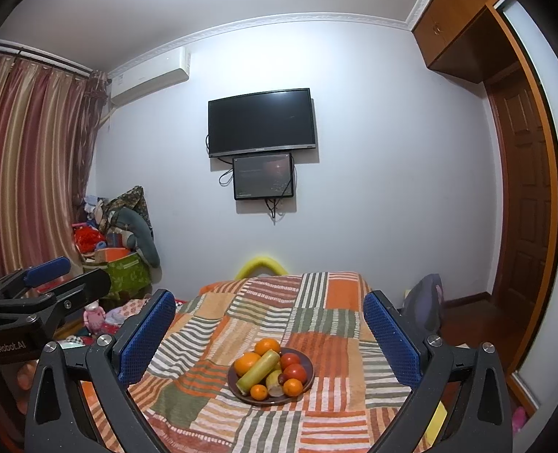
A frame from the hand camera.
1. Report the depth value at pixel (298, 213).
I'd say 151 centimeters.
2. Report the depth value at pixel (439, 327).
I'd say 120 centimeters.
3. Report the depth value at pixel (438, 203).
I'd say 137 centimeters.
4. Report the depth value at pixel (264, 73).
I'd say 139 centimeters.
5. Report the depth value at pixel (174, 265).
I'd say 167 centimeters.
